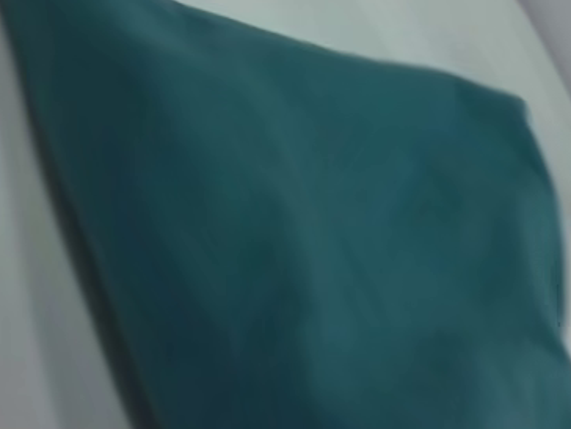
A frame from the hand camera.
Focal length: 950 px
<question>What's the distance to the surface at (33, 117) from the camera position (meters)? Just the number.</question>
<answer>0.261</answer>
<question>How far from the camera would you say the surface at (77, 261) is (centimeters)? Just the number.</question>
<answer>24.6</answer>
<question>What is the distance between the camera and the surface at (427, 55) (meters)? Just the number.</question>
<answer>0.581</answer>
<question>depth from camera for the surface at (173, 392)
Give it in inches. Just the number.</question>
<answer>9.7</answer>
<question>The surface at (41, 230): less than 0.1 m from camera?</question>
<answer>Nope.</answer>
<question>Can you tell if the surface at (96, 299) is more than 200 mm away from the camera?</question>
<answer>Yep.</answer>
